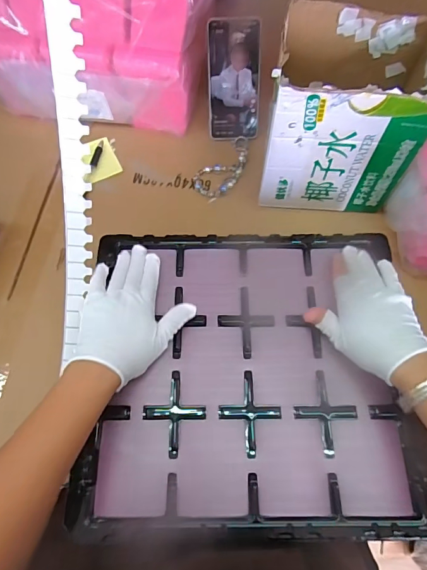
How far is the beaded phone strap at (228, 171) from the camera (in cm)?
61.0
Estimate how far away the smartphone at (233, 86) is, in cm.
59.4
